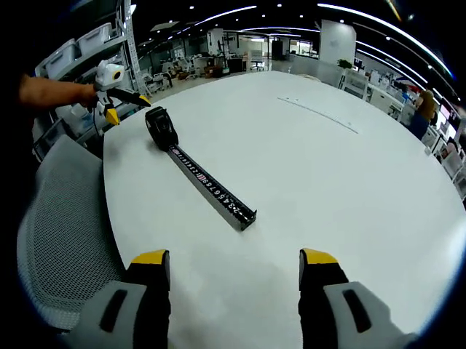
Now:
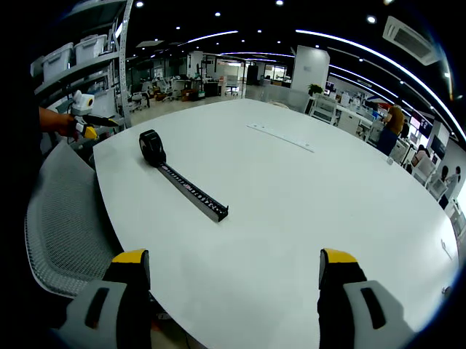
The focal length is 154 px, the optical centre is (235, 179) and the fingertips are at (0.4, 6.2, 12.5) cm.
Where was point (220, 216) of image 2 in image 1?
[243, 223]
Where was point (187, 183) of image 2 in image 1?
[202, 172]
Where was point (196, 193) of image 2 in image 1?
[213, 186]
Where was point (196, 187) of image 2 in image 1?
[213, 179]
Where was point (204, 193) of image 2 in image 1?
[223, 187]
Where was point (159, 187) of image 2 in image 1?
[170, 176]
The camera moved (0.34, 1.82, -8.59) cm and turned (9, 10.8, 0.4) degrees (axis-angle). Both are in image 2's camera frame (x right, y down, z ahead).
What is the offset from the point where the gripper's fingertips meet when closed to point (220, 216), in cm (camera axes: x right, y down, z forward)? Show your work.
Match in image 1: (243, 223)
Lens distortion: small
Without the rotation = (243, 223) rotated by (-9, -10.8, -0.4) degrees = (214, 251)
Shift in y = 251 − 216 = 35 px
Pixels from centre = 251 − 179 = 72 px
Depth = (focal length × move down − pixels from centre × move ahead) / shift = (154 × 1.82 − 72 × (-8.59)) / 35 = (280.28 − (-618.48)) / 35 = 898.76 / 35 = 25.7 cm
Right of the camera = (x − centre x) × depth / focal length = (220 − 235) × 25.7 / 154 = -2.5 cm
Down from the camera = (y − centre y) × depth / focal length = (216 − 179) × 25.7 / 154 = 6.2 cm
Offset = (right, down, depth) − fingertips = (-2.5, 6.2, 25.7) − (0.4, 6.2, 12.5) = (-2.9, 0.0, 13.2) cm
Would closing now pinch that exact spot? no
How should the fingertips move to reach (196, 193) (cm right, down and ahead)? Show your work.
Match in image 1: (213, 186)
Lens distortion: small
Without the rotation = (213, 186) rotated by (-9, -10.8, -0.4) degrees = (181, 212)
Shift in y = 212 − 193 = 19 px
Pixels from centre = 212 − 179 = 33 px
Depth = (focal length × move down − pixels from centre × move ahead) / shift = (154 × 1.82 − 33 × (-8.59)) / 19 = (280.28 − (-283.47)) / 19 = 563.75 / 19 = 29.7 cm
Right of the camera = (x − centre x) × depth / focal length = (196 − 235) × 29.7 / 154 = -7.5 cm
Down from the camera = (y − centre y) × depth / focal length = (193 − 179) × 29.7 / 154 = 2.7 cm
Offset = (right, down, depth) − fingertips = (-7.5, 2.7, 29.7) − (0.4, 6.2, 12.5) = (-7.9, -3.5, 17.2) cm
Would closing now pinch that exact spot? no
